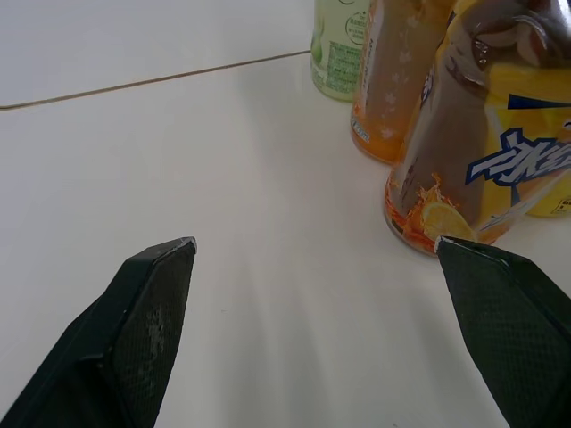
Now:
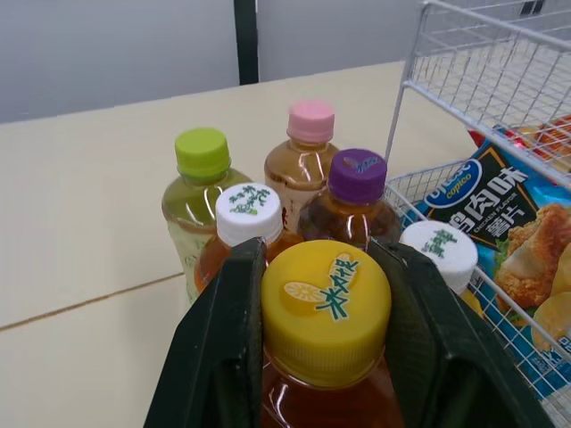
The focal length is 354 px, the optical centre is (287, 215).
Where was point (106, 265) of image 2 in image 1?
[209, 43]
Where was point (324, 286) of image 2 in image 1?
moved
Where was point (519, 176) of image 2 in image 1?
out of view
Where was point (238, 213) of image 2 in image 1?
out of view
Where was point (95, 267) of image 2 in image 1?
[198, 45]
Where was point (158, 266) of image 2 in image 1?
[266, 46]
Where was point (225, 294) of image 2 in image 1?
on the gripper
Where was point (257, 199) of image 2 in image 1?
out of view
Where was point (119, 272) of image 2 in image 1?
[223, 50]
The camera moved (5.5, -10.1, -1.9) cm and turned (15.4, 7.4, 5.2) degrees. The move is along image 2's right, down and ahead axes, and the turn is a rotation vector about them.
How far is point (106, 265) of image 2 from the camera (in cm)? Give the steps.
Same point in image 1: (209, 43)
Lens distortion: small
Without the rotation = (209, 43) rotated by (-15.4, -7.4, -5.2) degrees = (158, 154)
Shift in y = 154 − 265 = -111 px
Pixels from centre = 154 − 215 = -61 px
Depth = (focal length × move down − pixels from centre × move ahead) ÷ shift = (354 × (-10.1) − (-61) × (-1.9)) ÷ (-111) = (-3575.4 − 115.9) ÷ (-111) = -3691.3 ÷ (-111) = 33.3 cm
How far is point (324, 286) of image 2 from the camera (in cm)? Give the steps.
Same point in image 1: it moved, so can't triangulate
Depth ≈ 8.2 cm
